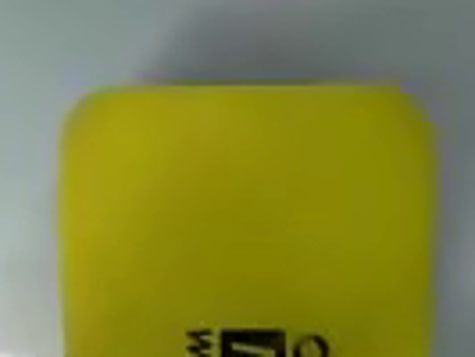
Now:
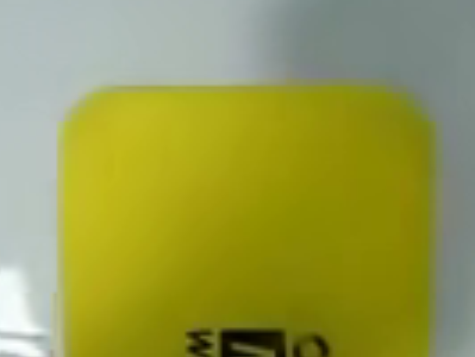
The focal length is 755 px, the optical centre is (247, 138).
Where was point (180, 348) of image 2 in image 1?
moved
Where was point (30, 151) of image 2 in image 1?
out of view
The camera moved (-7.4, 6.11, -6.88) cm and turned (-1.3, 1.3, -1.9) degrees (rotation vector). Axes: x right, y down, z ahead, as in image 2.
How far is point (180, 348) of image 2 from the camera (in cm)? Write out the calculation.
Same point in image 1: it moved, so can't triangulate
Depth by eye ≈ 8.7 cm
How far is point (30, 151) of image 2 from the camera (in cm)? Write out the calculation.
Same point in image 1: out of view, so can't triangulate
Depth by eye ≈ 19.1 cm
